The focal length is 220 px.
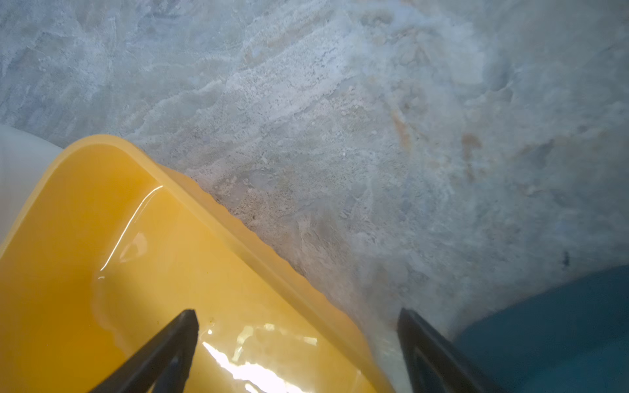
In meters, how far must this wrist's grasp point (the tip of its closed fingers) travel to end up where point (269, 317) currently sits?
0.074

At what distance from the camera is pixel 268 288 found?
0.160 metres

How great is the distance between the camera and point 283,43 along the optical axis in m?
0.181

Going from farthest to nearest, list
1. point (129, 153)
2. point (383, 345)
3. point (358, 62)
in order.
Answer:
point (358, 62), point (383, 345), point (129, 153)

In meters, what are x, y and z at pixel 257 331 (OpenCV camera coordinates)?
(-0.030, 0.092, 0.160)

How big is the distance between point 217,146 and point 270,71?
0.238 ft

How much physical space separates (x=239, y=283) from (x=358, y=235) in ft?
0.307

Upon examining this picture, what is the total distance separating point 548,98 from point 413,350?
0.547 feet

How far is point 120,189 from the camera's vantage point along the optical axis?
165mm

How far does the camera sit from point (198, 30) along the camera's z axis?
7.92 inches

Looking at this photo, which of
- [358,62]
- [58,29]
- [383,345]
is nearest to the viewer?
[383,345]

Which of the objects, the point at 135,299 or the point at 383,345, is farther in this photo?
the point at 135,299

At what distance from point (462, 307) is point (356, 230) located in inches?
3.01

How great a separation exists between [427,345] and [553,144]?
0.488 ft

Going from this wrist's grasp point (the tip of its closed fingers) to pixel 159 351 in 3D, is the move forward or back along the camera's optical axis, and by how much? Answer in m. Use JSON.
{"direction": "back", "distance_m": 0.024}

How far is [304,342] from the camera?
152mm

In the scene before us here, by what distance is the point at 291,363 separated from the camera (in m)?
0.153

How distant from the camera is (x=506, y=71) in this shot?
0.143 m

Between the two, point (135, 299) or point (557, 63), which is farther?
point (135, 299)

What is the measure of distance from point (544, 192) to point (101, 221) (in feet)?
0.982

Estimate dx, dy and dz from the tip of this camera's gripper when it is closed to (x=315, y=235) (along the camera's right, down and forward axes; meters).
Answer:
(0.013, -0.024, 0.066)

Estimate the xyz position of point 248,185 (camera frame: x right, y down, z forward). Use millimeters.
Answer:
(-40, -8, 176)

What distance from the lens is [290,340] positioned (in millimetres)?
154

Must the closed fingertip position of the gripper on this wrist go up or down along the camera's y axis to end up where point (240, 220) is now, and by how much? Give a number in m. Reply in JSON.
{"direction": "up", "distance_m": 0.033}

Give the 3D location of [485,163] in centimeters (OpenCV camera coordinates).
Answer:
(12.0, -2.0, 14.1)

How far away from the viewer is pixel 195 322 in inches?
3.62
